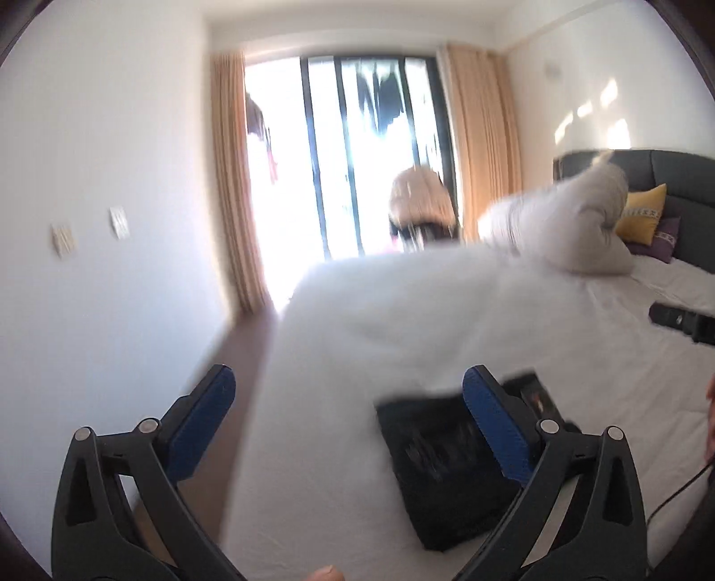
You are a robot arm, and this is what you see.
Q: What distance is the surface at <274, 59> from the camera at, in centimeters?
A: I'd say 190.3 centimeters.
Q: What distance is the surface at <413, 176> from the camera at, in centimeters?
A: About 212.9 centimeters from the camera.
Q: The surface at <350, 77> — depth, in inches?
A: I'd say 83.1 inches.
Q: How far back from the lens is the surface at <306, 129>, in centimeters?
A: I'd estimate 226.8 centimeters.
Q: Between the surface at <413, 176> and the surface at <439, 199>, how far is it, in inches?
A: Roughly 11.3 inches.
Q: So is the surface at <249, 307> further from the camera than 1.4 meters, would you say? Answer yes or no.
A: yes
